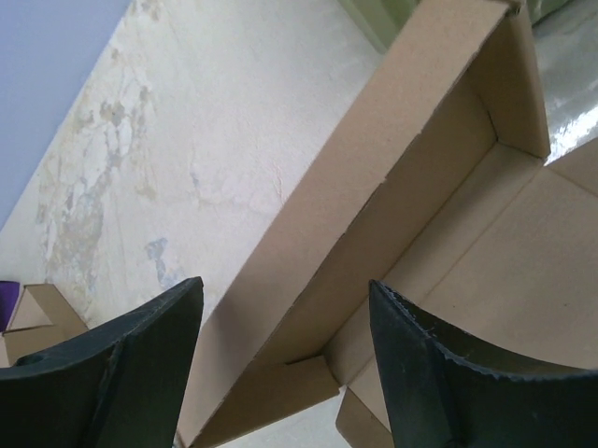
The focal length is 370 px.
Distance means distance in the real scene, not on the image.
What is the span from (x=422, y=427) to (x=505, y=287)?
161mm

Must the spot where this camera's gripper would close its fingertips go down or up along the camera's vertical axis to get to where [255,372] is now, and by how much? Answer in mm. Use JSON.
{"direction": "down", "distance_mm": 59}

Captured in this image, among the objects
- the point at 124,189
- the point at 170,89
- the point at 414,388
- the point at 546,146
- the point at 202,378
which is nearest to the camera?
the point at 414,388

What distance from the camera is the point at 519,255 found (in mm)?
213

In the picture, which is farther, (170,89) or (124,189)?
(124,189)

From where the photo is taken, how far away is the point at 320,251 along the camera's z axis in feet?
0.41

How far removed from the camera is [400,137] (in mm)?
115

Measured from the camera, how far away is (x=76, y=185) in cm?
43.7

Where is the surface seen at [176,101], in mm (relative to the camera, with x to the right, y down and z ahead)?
(-129, -126, 362)

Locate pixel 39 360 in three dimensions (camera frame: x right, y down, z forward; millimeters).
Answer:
(-52, 26, 70)

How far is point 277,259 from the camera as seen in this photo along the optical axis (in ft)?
0.45

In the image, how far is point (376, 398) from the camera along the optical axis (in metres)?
0.25

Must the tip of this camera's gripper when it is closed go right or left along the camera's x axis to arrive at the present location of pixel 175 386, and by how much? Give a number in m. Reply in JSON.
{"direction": "left", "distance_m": 0.033}

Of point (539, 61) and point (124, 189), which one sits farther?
point (124, 189)

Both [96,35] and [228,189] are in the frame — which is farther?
[96,35]

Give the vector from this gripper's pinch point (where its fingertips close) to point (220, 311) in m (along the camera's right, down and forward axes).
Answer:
(-0.026, 0.010, 0.001)

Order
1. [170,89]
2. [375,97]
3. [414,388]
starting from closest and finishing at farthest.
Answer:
[414,388], [375,97], [170,89]

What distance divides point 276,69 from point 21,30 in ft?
0.94

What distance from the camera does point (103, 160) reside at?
414 millimetres

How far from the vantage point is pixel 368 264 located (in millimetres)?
213

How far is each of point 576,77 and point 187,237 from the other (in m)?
0.31

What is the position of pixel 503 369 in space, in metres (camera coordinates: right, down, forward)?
(0.035, 0.025, 0.063)

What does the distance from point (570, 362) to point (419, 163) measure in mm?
142

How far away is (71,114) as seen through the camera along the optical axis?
453 millimetres

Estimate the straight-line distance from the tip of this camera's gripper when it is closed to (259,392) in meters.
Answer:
0.09

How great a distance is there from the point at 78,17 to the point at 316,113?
312mm
